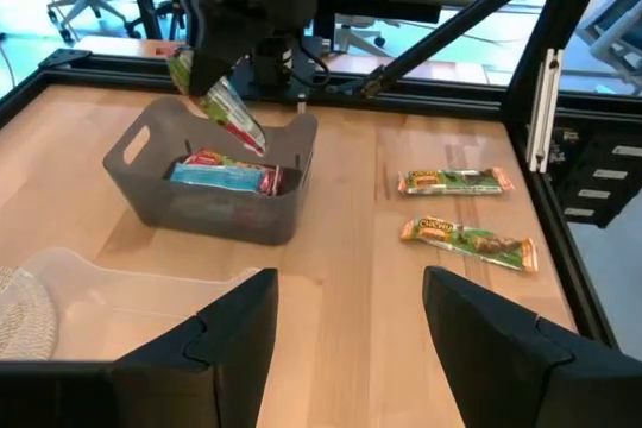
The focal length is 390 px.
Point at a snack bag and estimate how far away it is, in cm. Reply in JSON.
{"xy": [510, 253], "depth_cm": 39.6}
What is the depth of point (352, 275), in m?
0.391
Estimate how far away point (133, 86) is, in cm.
62.3
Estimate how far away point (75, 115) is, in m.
0.572
